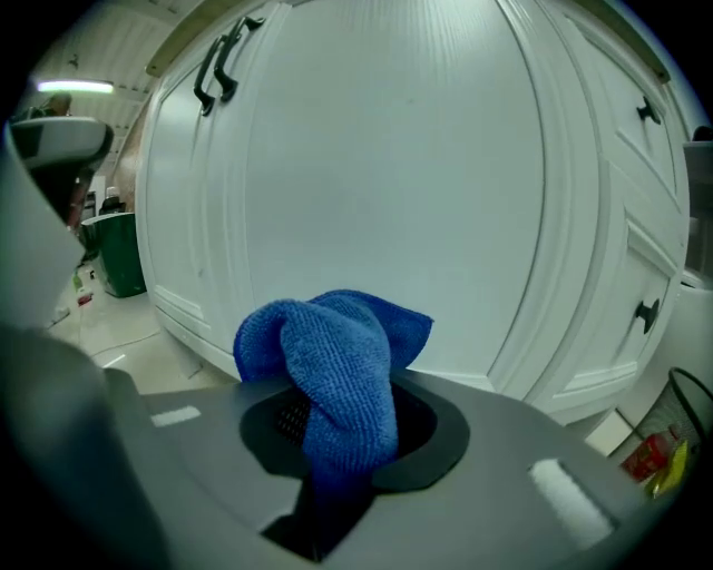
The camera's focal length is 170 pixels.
Prompt: Range to the point at (486, 189) (centimetres)? Tell me briefly.
Response: Maybe 6.7 cm.

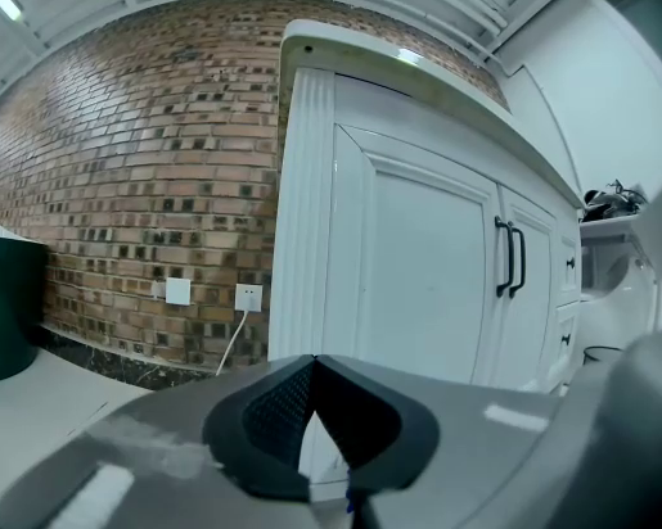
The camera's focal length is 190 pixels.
Prompt: Range to the point at (387, 91) (centimetres)? Tell me briefly.
Response: Maybe 20.8 cm.

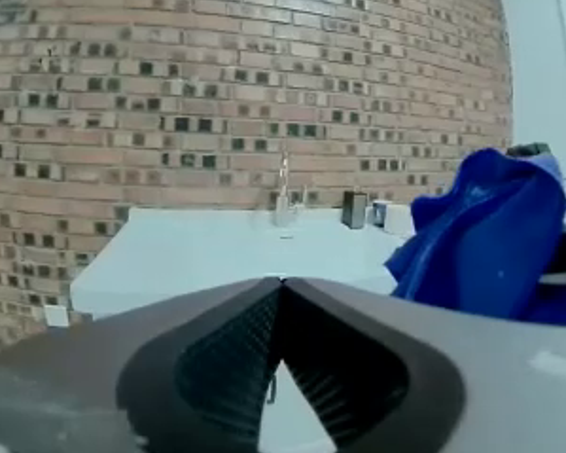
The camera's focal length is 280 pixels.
Prompt: Range to the point at (156, 93) (centimetres)? Tell me briefly.
Response: Maybe 79.0 cm.

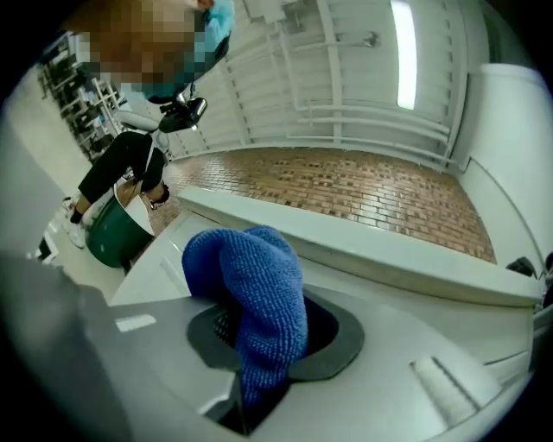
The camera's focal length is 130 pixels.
Prompt: Range to the point at (206, 219) (centimetres)? Tell me briefly.
Response: Maybe 27.8 cm.

